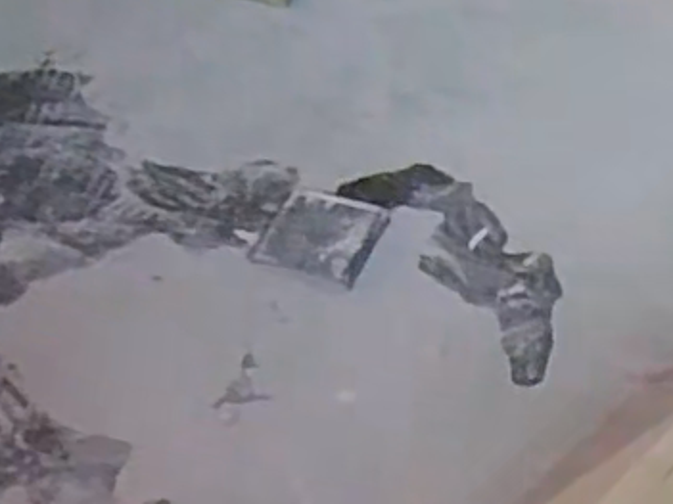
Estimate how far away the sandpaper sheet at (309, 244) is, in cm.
116.9
